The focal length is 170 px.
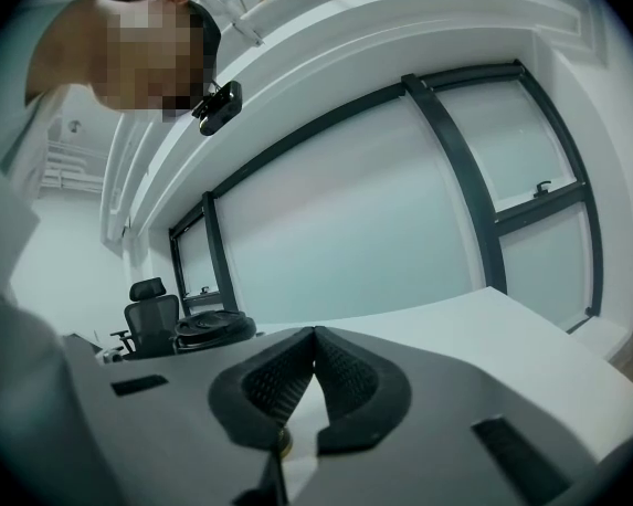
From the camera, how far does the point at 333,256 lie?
0.955 m

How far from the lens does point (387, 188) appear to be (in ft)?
2.647

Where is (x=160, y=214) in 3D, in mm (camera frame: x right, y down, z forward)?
(-1559, -371, 1284)

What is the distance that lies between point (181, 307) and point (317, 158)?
212.2 centimetres

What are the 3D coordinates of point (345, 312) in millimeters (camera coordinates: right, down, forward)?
(168, 347, 948)

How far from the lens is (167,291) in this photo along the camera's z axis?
1.512m

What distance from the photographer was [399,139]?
74.9 centimetres

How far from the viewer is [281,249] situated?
109.3 centimetres

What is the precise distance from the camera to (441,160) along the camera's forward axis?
2.197 ft

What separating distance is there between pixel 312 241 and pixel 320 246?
0.066m

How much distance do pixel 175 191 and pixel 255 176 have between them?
708 mm

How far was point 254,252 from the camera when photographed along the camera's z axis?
1.185 m

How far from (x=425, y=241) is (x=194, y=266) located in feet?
6.481

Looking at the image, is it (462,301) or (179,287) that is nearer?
(462,301)

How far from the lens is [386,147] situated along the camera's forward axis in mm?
785

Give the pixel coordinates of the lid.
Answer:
(214,326)

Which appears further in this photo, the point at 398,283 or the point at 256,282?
the point at 256,282
